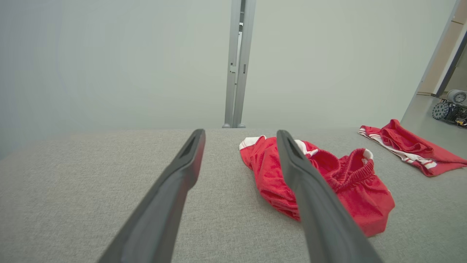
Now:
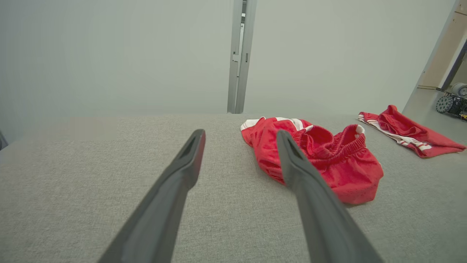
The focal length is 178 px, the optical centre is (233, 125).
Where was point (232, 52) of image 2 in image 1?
[230, 63]
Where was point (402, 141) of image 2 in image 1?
[407, 158]
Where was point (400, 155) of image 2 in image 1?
[406, 175]
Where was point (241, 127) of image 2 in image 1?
[240, 146]
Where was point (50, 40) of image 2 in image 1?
[40, 51]
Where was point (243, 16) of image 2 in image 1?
[241, 25]
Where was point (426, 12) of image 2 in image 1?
[423, 23]
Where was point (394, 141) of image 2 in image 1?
[399, 158]
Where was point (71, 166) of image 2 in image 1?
[54, 196]
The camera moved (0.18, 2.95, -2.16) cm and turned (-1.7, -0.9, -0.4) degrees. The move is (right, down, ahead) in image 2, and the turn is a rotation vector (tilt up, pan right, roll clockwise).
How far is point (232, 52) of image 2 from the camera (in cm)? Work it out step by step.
In image 1: (230, 63)
Lens distortion: small
Without the rotation = (230, 63) rotated by (1.7, 0.9, 0.4) degrees = (233, 57)
Shift in y = 57 - 52 = 5 px, too small to triangulate
Estimated depth ≈ 71.4 cm
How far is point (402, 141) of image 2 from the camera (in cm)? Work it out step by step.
In image 1: (407, 158)
Lens distortion: too large to triangulate
Estimated depth ≈ 41.4 cm
